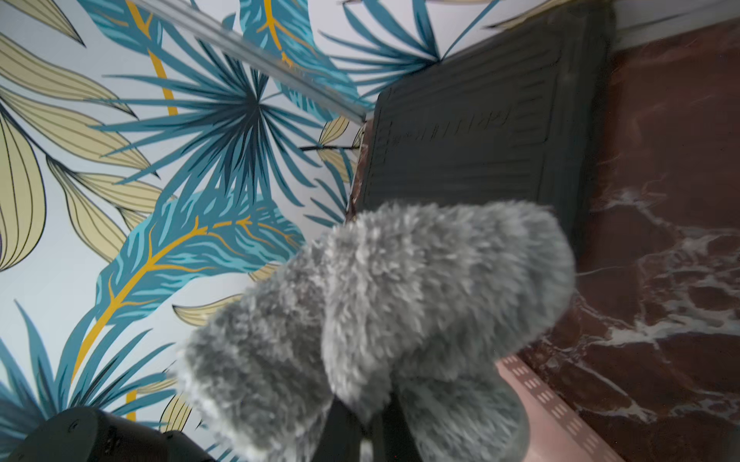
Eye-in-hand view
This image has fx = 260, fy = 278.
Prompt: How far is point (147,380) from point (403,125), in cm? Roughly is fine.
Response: 70 centimetres

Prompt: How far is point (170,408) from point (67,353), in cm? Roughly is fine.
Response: 22 centimetres

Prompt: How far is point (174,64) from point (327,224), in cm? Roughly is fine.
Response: 46 centimetres

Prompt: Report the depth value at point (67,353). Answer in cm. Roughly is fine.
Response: 46 centimetres

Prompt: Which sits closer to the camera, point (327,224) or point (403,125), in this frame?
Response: point (403,125)

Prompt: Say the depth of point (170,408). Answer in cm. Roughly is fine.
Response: 57 centimetres

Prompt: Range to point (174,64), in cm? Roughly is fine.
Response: 50 centimetres

